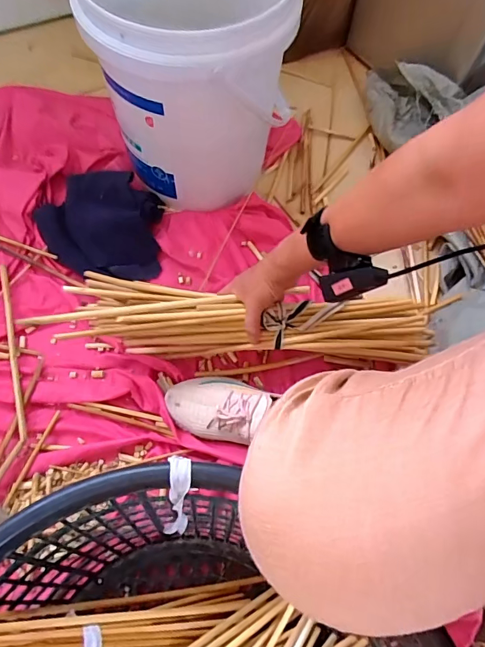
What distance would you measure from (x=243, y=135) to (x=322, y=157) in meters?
0.233

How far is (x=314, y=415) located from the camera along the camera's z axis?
200mm

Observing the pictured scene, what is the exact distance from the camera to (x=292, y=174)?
31.57 inches

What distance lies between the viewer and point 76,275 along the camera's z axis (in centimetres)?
69.9

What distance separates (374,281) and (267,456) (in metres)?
0.296

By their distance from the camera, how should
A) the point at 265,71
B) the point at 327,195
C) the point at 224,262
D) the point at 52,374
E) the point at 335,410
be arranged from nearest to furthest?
the point at 335,410 < the point at 265,71 < the point at 52,374 < the point at 224,262 < the point at 327,195

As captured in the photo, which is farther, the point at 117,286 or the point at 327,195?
the point at 327,195

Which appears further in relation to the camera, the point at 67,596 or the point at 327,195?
the point at 327,195

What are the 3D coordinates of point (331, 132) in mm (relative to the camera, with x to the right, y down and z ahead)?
(174, -372, 845)

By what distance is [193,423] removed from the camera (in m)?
0.579

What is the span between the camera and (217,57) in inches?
19.63

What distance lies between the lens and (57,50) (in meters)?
0.913

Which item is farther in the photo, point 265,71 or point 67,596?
point 265,71

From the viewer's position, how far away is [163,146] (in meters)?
0.638

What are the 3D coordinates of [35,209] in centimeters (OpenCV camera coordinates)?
(-35.5, -19.5, 73.0)

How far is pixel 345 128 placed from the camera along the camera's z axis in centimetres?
85.2

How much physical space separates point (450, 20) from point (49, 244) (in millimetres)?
834

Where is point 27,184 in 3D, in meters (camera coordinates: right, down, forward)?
(-0.371, -0.239, 0.733)

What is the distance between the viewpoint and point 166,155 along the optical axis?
656 mm

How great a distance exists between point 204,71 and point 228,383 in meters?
0.393

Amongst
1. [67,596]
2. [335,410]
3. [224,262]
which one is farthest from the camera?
[224,262]

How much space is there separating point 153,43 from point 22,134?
1.472 ft

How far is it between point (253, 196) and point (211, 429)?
0.425 metres
